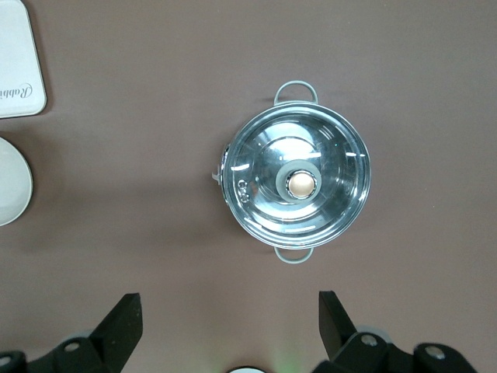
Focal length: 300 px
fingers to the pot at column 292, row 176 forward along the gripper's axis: 27.8 cm.
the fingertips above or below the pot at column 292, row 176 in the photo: Below.
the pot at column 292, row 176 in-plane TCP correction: Right by 7.4 cm, then up by 4.4 cm.
